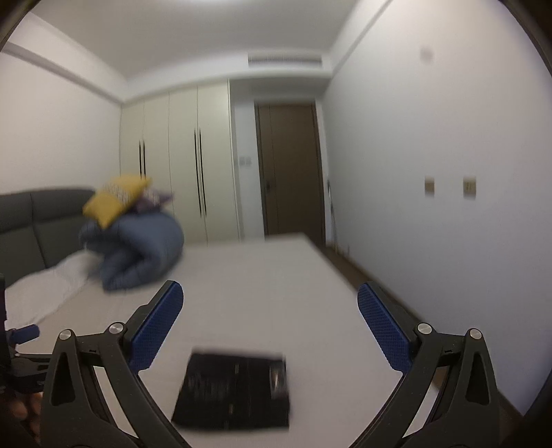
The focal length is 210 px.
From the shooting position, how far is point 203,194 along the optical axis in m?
2.90

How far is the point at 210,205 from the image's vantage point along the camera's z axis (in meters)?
2.96

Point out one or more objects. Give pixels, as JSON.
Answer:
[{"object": "black pants", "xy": [235, 396]}]

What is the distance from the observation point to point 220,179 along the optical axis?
2.94 meters

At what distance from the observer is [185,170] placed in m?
2.79

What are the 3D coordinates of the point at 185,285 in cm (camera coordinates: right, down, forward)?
(-65.1, 46.1, 148.7)

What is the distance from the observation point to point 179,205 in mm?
2839

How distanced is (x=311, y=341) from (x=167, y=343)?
0.67 meters

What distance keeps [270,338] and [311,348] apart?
7.77 inches

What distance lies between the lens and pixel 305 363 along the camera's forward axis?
2.294ft

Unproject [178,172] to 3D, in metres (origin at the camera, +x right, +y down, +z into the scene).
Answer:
(-1.322, -0.745, 2.764)

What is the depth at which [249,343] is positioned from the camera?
0.85m

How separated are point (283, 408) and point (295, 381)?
0.17 metres

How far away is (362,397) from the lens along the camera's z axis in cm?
48.5
